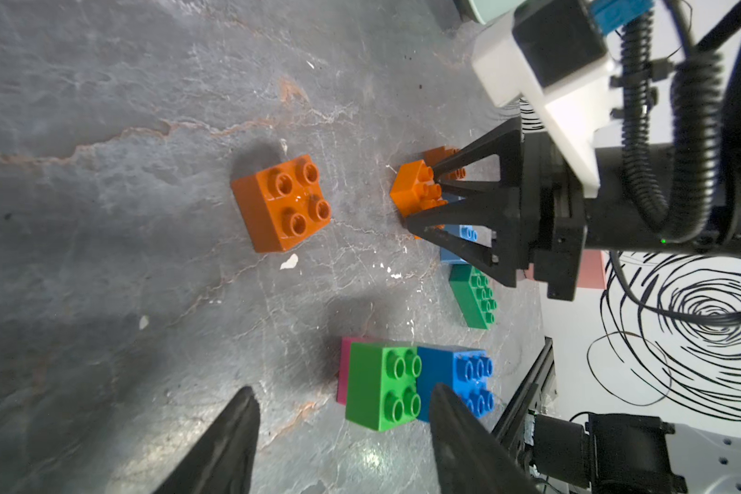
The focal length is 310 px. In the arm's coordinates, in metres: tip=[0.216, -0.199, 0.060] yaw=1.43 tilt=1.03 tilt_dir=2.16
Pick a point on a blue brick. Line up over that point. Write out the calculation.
Blue brick: pixel (456, 366)
Where the gripper would land: (243, 362)
Error right in the picture ≈ 0.078 m
Error up in the picture ≈ -0.008 m
Picture right, in the arm's axes = (cos(yaw), sin(yaw)) = (cos(1.43), sin(1.43)) = (0.140, 0.990)
Picture up, in the arm's axes = (-sin(yaw), cos(yaw)) = (-0.990, 0.140)
Move = error right * picture right + error up * picture up = 0.078 * (0.140, 0.990) + (-0.008) * (-0.990, 0.140) = (0.019, 0.076) m
New position = tip + move = (0.216, -0.199) + (0.019, 0.076) = (0.235, -0.123) m
Distance to move = sqrt(0.019^2 + 0.076^2) = 0.078 m
Lined up to begin with (within 0.02 m)? 0.078 >= 0.02, so no
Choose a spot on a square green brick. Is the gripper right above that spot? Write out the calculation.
Square green brick: pixel (384, 366)
Where the gripper would land: (243, 362)
Error right in the picture ≈ 0.045 m
Error up in the picture ≈ -0.005 m
Picture right, in the arm's axes = (cos(yaw), sin(yaw)) = (cos(1.43), sin(1.43)) = (0.140, 0.990)
Picture up, in the arm's axes = (-sin(yaw), cos(yaw)) = (-0.990, 0.140)
Move = error right * picture right + error up * picture up = 0.045 * (0.140, 0.990) + (-0.005) * (-0.990, 0.140) = (0.011, 0.044) m
New position = tip + move = (0.216, -0.199) + (0.011, 0.044) = (0.227, -0.155) m
Distance to move = sqrt(0.011^2 + 0.044^2) = 0.045 m
Lined up (within 0.02 m)? 0.045 >= 0.02, so no
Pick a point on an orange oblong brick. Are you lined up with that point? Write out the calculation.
Orange oblong brick: pixel (285, 209)
Where the gripper would land: (243, 362)
Error right in the picture ≈ 0.005 m
Error up in the picture ≈ 0.058 m
Picture right, in the arm's axes = (cos(yaw), sin(yaw)) = (cos(1.43), sin(1.43)) = (0.140, 0.990)
Picture up, in the arm's axes = (-sin(yaw), cos(yaw)) = (-0.990, 0.140)
Move = error right * picture right + error up * picture up = 0.005 * (0.140, 0.990) + 0.058 * (-0.990, 0.140) = (-0.057, 0.013) m
New position = tip + move = (0.216, -0.199) + (-0.057, 0.013) = (0.159, -0.186) m
Distance to move = sqrt((-0.057)^2 + 0.013^2) = 0.058 m
Lined up (within 0.02 m)? 0.058 >= 0.02, so no
